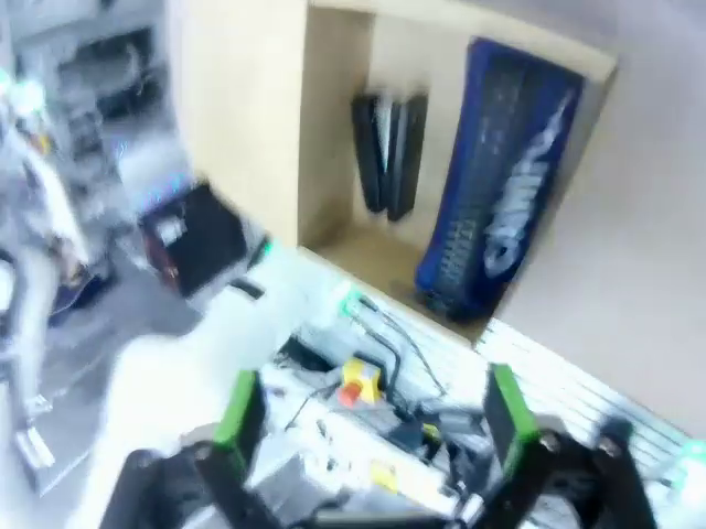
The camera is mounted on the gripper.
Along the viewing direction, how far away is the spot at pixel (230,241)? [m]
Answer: 1.997 meters
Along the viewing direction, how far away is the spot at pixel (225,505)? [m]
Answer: 0.087 meters
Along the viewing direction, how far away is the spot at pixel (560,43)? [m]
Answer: 0.145 meters
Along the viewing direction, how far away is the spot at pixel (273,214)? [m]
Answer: 0.351 meters
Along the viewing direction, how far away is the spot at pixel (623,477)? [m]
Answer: 0.082 meters
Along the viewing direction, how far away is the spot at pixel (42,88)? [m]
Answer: 1.156 meters
